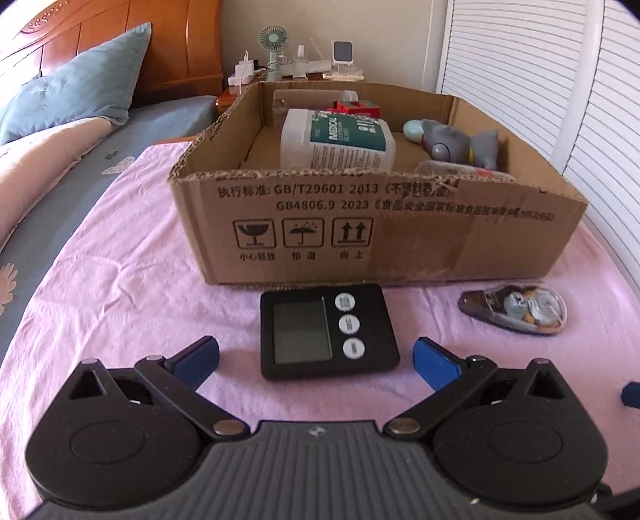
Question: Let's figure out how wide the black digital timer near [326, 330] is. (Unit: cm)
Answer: Roughly 6.7 centimeters.

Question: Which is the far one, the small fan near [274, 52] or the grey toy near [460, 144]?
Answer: It would be the small fan.

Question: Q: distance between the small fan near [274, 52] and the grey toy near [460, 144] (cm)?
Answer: Estimated: 88.1 centimeters.

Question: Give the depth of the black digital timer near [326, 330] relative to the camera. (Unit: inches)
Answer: Approximately 5.9 inches.

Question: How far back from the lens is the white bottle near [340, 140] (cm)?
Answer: 19.3 centimeters.

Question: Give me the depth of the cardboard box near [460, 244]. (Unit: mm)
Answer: 153 millimeters, roughly.

